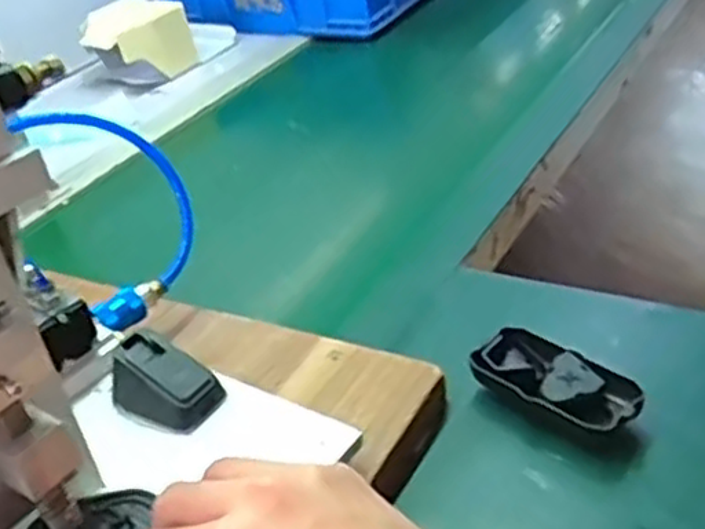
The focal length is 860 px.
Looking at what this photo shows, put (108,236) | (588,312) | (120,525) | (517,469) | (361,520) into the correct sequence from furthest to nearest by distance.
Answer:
1. (108,236)
2. (588,312)
3. (517,469)
4. (120,525)
5. (361,520)

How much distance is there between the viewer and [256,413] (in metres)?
0.524

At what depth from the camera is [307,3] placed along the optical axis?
1197mm

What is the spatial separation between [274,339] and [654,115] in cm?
75.6

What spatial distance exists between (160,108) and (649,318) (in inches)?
27.56

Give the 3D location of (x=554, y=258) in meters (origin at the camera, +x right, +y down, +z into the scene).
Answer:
(0.338, -0.010, 1.440)

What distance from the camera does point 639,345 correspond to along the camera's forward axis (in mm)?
594

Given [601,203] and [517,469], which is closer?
[517,469]

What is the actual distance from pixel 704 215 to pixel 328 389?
0.803m

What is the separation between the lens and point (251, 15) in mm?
1264

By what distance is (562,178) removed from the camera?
1329 millimetres

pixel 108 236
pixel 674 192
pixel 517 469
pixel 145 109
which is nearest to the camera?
pixel 517 469

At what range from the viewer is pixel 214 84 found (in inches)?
45.95

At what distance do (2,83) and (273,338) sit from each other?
33.4 centimetres

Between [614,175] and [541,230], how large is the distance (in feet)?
0.647

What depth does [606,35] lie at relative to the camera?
1.143 m

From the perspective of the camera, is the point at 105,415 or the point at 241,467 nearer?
the point at 241,467

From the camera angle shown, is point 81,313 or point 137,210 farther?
point 137,210

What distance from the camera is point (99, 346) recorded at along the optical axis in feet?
1.874

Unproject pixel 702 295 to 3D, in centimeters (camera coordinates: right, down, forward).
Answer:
(52.0, 4.6, 126.9)

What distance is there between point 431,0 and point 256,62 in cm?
30.6

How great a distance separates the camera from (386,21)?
1.224 metres

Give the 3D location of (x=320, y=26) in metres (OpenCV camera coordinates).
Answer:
(-0.045, -0.333, 1.213)
